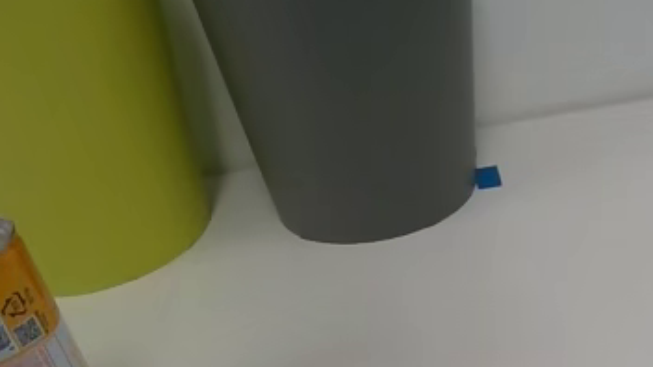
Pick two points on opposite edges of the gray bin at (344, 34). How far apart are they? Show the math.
Physical span ≈ 16.3 cm
Edge pixels: (226, 76), (472, 30)
Apparent span = sqrt((472 - 226)^2 + (76 - 30)^2) = 250 px
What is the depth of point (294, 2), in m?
0.404
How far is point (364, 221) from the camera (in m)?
0.501
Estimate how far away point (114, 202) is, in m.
0.491
